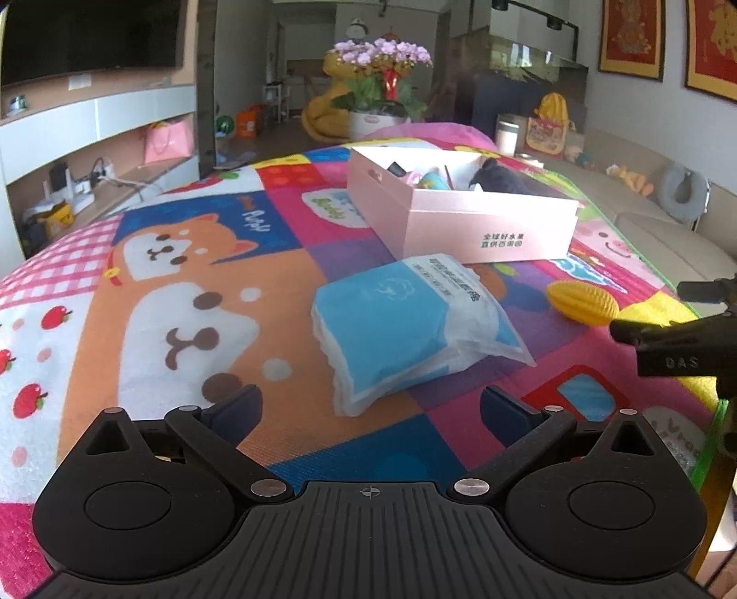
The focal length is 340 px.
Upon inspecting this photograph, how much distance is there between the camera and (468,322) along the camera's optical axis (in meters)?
0.170

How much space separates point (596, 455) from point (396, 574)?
0.179 ft

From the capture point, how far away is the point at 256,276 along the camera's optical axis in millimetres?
263

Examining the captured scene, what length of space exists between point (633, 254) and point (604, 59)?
8.261ft

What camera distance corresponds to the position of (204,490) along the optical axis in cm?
5.5

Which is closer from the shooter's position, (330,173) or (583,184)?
(330,173)

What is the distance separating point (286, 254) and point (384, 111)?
3.768ft

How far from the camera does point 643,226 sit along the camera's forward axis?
95.5cm

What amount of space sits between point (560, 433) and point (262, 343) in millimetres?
170

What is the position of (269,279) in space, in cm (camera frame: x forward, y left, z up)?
(25.9, 7.8, 1.9)

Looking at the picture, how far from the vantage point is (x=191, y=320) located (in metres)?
0.213

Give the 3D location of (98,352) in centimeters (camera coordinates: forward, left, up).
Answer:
(17.5, 18.0, -3.2)

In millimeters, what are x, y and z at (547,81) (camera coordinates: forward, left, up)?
(1942, -1344, 1686)

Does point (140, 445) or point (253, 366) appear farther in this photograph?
point (253, 366)

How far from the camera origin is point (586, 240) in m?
0.447

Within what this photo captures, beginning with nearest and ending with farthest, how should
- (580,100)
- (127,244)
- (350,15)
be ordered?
(127,244), (580,100), (350,15)

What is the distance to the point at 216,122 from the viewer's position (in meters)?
2.385

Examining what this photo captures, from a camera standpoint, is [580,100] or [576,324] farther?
[580,100]

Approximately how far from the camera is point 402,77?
115.1cm

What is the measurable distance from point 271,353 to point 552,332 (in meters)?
0.195

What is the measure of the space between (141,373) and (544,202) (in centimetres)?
34.9

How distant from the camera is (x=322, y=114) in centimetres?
177.9

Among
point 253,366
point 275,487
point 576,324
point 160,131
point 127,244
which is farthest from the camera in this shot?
point 160,131
